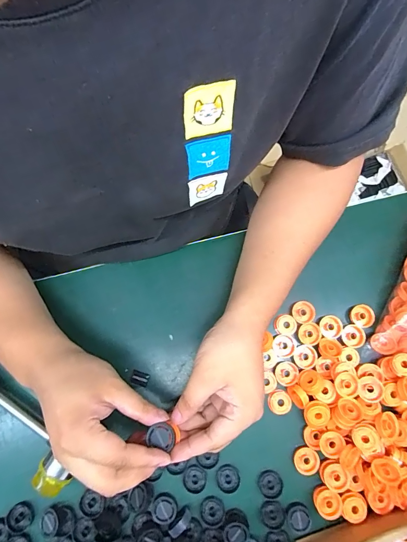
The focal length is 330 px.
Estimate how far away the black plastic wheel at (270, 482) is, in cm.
34.3
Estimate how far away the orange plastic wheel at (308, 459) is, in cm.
34.5
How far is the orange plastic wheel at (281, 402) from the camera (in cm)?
35.7
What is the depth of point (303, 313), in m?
0.38
